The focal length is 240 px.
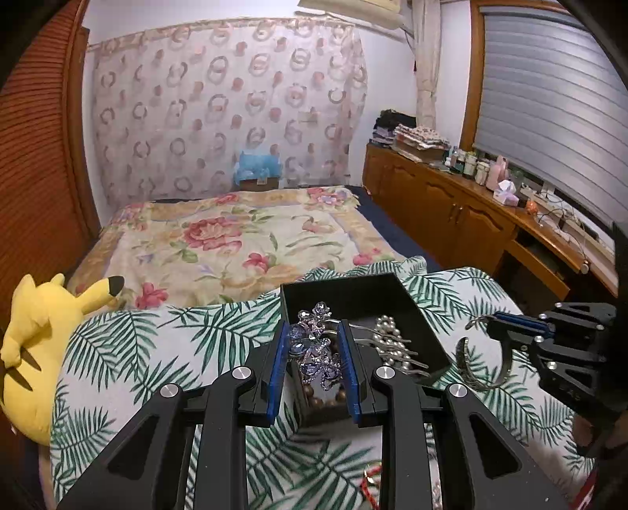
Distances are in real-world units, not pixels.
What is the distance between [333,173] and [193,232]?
1.450 meters

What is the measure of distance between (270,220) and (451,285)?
877 mm

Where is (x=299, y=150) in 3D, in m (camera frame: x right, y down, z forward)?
(-0.121, -0.970, 1.848)

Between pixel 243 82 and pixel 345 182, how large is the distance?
4.153 ft

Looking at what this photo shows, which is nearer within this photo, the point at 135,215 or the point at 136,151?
the point at 135,215

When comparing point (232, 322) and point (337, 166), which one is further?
point (337, 166)

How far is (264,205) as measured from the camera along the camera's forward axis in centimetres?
119.1

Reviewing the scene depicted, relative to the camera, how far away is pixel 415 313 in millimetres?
225

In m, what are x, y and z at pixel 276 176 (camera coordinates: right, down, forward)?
(-0.302, -0.726, 1.830)

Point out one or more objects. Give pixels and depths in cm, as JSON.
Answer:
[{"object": "blue crystal hair comb", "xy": [316, 353], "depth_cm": 11.8}, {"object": "black box", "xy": [353, 286], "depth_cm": 25.4}]

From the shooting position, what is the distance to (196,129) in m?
1.471

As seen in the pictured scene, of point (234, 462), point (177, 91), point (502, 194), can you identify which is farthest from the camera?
point (177, 91)

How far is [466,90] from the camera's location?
3.926ft

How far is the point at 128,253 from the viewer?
75.0 centimetres

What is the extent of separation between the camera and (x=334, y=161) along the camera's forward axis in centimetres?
196.6

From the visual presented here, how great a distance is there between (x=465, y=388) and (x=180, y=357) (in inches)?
9.81

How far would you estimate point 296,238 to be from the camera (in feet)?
3.151

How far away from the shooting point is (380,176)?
1.911 metres
